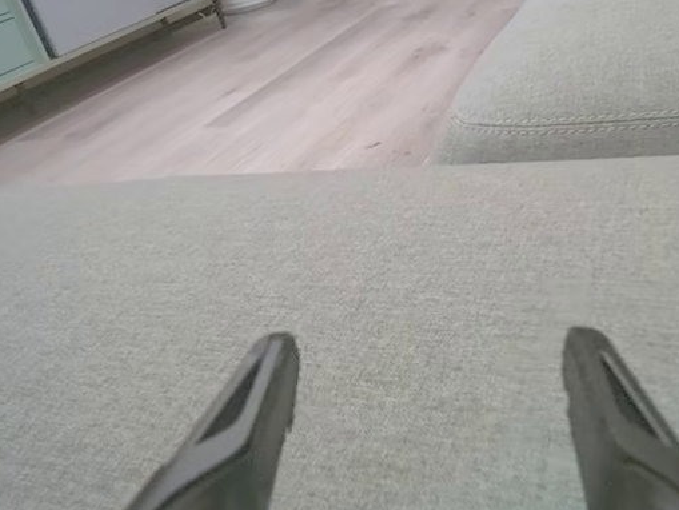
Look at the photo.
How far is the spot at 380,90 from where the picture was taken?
Roughly 170.7 cm.
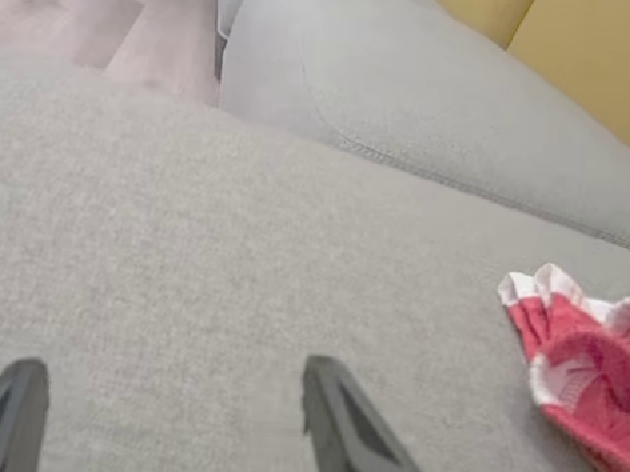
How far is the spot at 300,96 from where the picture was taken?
Roughly 74.1 cm.
